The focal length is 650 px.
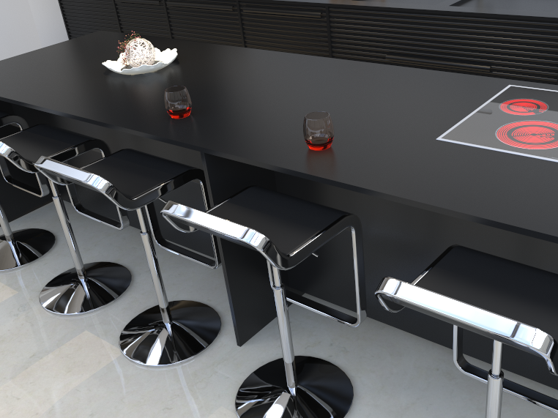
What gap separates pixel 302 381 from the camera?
2262 mm

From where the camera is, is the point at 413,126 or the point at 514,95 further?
the point at 514,95

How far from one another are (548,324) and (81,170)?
1463 millimetres

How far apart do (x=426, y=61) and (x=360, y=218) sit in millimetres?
1744

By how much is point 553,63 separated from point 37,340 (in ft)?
9.08

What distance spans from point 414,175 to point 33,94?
188 cm

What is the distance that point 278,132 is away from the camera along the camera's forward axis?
7.24ft

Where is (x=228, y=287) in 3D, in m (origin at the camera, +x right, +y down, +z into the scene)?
(-0.19, 0.29, 2.43)

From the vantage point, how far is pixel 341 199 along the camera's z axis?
7.58ft

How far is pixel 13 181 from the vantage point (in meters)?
3.53

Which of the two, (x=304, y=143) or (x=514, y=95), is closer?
(x=304, y=143)

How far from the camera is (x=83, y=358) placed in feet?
8.60

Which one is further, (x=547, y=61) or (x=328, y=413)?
(x=547, y=61)

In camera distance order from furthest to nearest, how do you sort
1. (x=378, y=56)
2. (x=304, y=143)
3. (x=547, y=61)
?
(x=378, y=56)
(x=547, y=61)
(x=304, y=143)

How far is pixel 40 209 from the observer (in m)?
3.87

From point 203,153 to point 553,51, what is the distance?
6.67 feet

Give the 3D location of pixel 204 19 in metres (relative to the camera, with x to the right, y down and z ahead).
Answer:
(-0.53, -1.36, 4.75)

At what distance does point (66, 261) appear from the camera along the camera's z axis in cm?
331

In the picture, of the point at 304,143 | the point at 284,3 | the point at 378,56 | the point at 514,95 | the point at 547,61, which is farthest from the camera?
the point at 284,3

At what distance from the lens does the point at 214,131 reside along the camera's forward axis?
7.49 feet

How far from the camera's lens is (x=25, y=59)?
3511 millimetres

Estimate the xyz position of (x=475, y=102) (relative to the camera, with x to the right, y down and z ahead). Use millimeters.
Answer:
(687, -371, 2252)

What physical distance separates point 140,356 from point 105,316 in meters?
0.38
